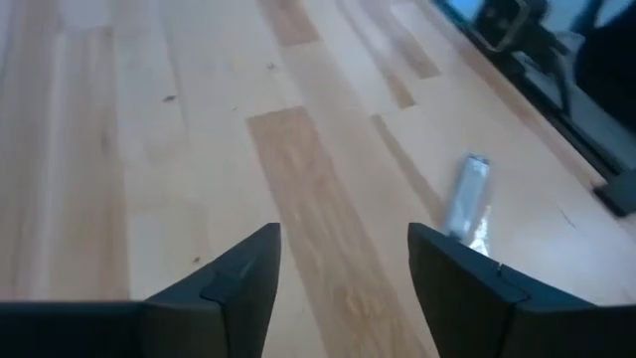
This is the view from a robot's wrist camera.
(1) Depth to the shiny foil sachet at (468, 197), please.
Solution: about 21.0 cm
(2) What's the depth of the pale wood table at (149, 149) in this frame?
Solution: about 21.8 cm
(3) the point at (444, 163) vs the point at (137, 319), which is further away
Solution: the point at (444, 163)
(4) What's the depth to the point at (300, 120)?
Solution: about 24.2 cm
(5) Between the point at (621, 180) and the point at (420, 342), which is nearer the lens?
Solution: the point at (420, 342)
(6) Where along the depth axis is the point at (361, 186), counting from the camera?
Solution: about 21.5 cm
